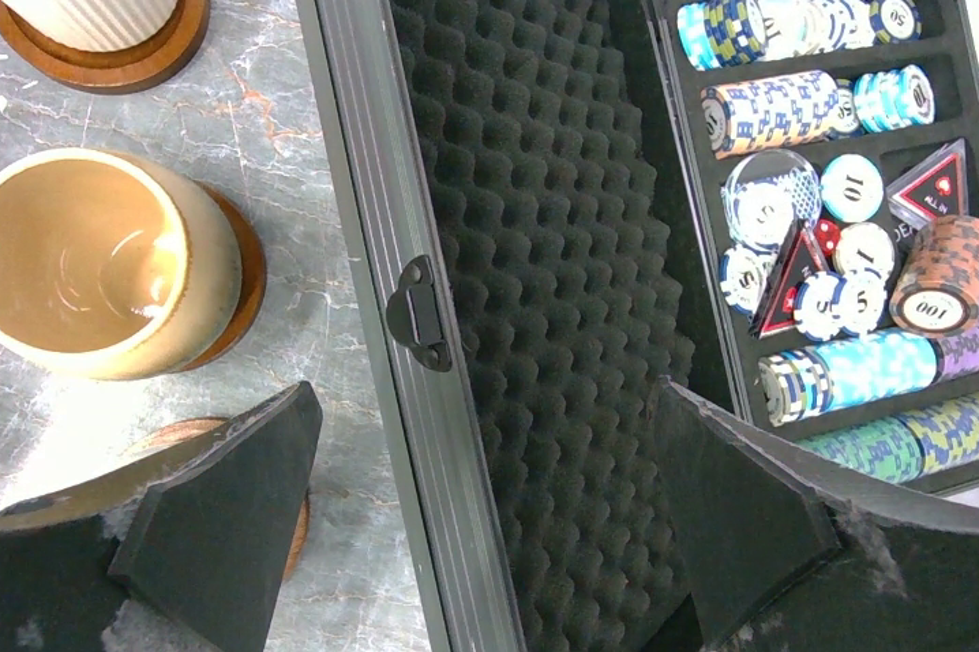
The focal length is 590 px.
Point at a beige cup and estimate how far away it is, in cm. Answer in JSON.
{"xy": [93, 273], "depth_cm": 28.8}
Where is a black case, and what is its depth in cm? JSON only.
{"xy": [349, 34], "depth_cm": 17.5}
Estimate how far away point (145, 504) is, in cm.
7.5
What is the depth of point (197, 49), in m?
0.332
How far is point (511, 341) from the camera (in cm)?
22.2
